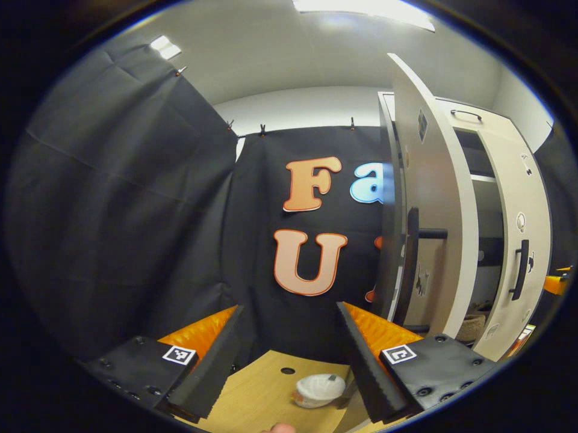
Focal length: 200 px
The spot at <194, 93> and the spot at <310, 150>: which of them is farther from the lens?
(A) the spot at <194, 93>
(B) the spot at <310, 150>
B
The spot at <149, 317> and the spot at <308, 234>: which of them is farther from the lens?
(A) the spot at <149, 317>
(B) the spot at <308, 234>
B
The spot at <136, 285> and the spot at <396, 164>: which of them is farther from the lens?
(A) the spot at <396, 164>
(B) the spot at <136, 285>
B
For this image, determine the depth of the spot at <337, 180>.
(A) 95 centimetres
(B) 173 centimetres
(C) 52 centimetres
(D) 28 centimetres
A
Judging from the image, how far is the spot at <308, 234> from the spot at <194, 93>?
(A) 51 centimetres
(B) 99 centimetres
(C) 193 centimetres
B
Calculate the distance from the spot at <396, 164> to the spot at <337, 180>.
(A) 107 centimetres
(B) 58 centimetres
B
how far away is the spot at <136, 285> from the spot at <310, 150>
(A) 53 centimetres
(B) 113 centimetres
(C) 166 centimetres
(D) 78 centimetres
B
